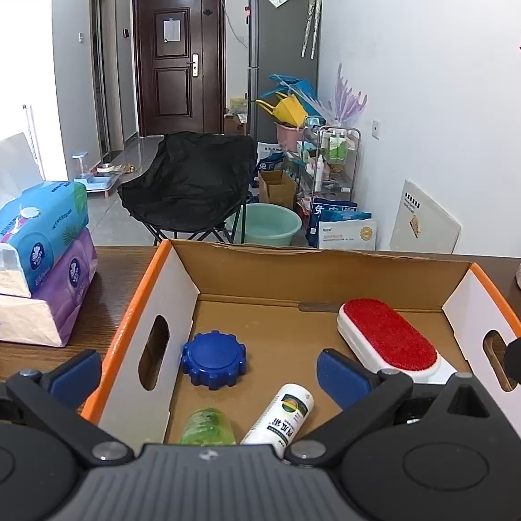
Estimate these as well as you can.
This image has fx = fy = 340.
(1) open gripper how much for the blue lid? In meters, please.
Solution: About 0.054 m.
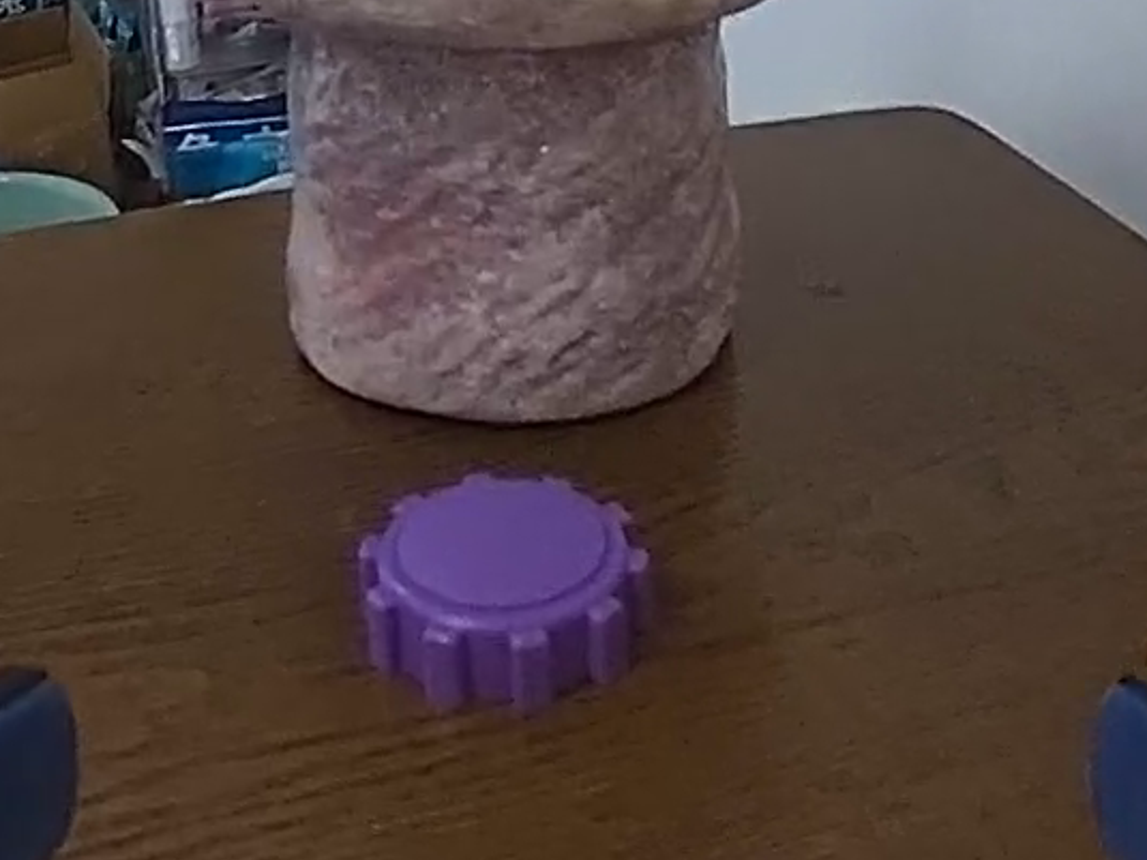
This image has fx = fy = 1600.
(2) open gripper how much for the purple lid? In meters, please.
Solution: About 0.052 m.
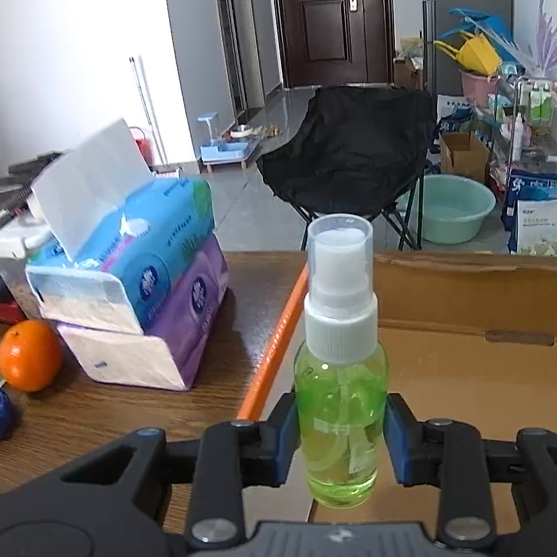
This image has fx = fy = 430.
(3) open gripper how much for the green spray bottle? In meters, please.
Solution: About 0.028 m.
